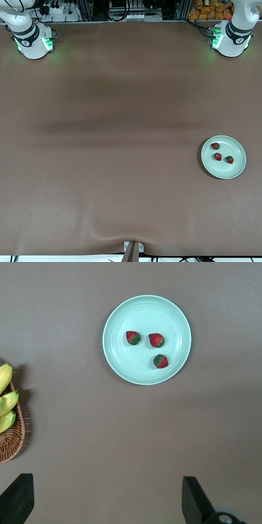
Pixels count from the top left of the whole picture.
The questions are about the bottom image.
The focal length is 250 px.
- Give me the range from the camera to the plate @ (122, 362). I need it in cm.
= 59.7
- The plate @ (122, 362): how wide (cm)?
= 19.8
